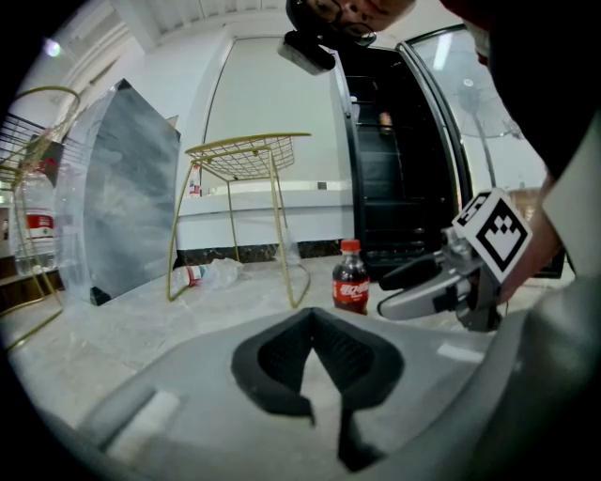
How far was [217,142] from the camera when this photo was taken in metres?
0.311

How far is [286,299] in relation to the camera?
34.9 centimetres

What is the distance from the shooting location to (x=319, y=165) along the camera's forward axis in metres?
0.987

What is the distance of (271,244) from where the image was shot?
0.762 meters

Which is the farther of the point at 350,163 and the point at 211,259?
the point at 211,259

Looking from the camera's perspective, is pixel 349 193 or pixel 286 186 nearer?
pixel 349 193

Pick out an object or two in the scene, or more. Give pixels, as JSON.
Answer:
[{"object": "gold wire chair", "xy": [254, 160]}, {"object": "crumpled clear bottle", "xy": [211, 272]}, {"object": "grey slab", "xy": [131, 206]}]

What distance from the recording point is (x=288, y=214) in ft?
2.530

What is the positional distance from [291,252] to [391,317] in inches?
22.66

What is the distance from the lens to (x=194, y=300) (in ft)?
1.061

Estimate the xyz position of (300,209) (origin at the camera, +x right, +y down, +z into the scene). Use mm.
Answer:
(-36, -157, 779)

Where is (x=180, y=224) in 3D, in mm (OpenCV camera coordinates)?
(-730, -71, 663)

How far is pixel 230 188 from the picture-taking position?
89.6cm

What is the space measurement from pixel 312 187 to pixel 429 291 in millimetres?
967

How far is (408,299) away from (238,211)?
79.4 cm

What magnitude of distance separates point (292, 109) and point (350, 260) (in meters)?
1.332

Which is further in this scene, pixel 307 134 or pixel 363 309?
pixel 307 134

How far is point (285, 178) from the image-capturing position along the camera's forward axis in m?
0.953
